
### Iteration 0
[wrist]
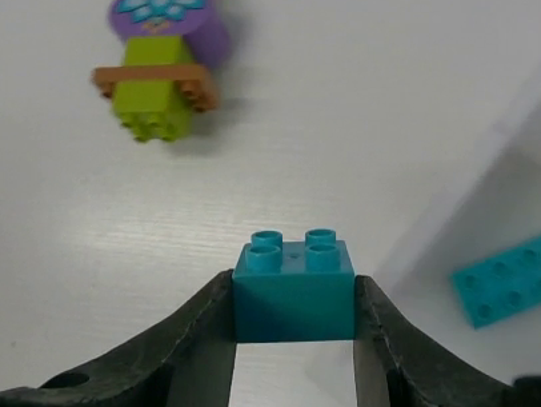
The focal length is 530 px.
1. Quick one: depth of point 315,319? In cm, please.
13.4 centimeters
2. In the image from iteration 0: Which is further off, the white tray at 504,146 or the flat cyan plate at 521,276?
The flat cyan plate
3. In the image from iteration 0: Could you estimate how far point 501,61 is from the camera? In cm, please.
29.1 centimeters

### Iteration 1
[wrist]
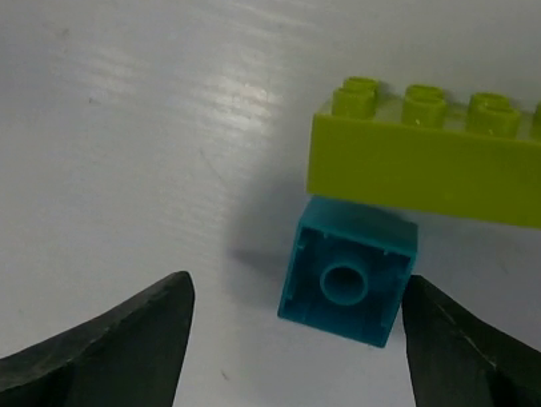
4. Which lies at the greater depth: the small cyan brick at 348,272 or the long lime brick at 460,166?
The small cyan brick
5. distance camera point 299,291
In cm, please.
14.1 centimeters
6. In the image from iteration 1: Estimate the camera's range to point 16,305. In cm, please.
20.0 centimeters
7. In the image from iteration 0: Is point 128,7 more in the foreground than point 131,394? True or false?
False

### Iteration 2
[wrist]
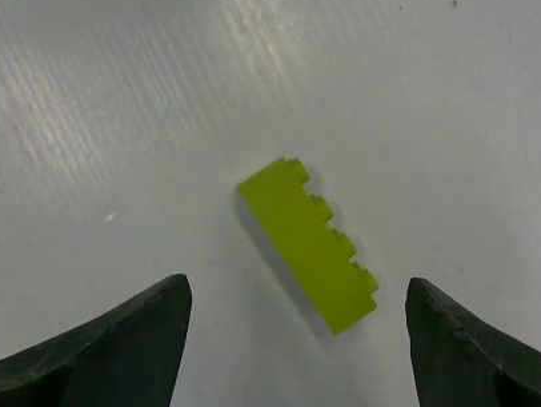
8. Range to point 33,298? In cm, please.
20.2 centimeters
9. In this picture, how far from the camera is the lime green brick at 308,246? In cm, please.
17.9 centimeters
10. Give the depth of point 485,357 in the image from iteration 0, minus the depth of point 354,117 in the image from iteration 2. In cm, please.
6.1 centimeters
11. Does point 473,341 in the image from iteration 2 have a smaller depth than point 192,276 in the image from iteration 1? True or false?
True
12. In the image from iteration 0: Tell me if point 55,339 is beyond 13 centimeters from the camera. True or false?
True
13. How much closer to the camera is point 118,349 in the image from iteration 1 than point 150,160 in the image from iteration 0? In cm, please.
23.2 centimeters
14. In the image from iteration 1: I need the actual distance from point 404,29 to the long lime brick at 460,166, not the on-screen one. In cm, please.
4.1 centimeters
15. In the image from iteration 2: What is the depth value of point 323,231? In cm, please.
18.0 centimeters
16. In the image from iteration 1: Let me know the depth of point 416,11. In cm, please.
12.6 centimeters
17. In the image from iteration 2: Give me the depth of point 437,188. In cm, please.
21.1 centimeters
